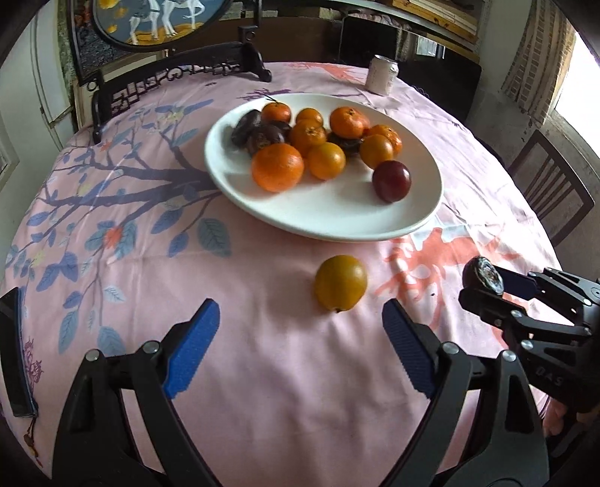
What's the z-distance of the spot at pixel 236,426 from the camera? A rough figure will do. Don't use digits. one hundred three millimetres
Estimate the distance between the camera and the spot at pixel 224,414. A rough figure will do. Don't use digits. one hundred seven millimetres
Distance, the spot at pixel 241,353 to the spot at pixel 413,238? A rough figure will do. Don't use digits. one hundred seventy-six millimetres
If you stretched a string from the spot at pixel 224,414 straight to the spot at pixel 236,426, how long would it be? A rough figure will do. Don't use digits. eleven millimetres
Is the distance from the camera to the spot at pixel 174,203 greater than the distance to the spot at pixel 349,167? no
